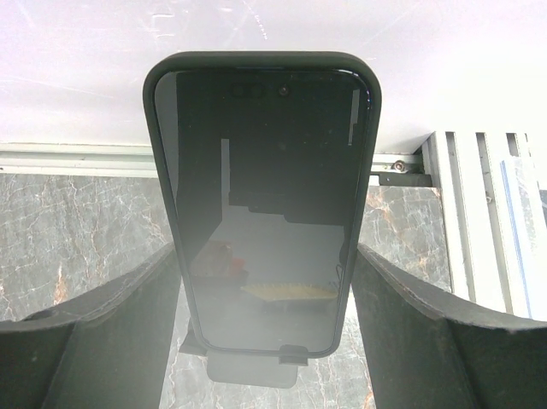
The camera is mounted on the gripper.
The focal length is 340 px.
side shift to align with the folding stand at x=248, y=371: Left 0.6 in
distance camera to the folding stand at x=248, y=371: 10.0 in
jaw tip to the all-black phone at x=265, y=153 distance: 2.2 in
